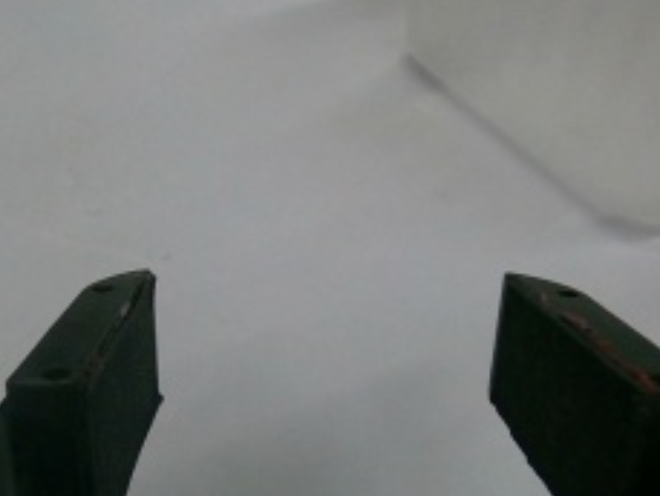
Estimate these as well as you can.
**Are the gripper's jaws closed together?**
No, the jaws are open with a wide gap between them.

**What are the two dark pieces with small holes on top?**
They are the fingers of the gripper.

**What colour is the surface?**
White or light grey

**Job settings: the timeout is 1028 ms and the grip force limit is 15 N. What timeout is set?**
The timeout is set to 1028 ms.

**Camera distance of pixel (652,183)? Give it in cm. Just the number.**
19.1

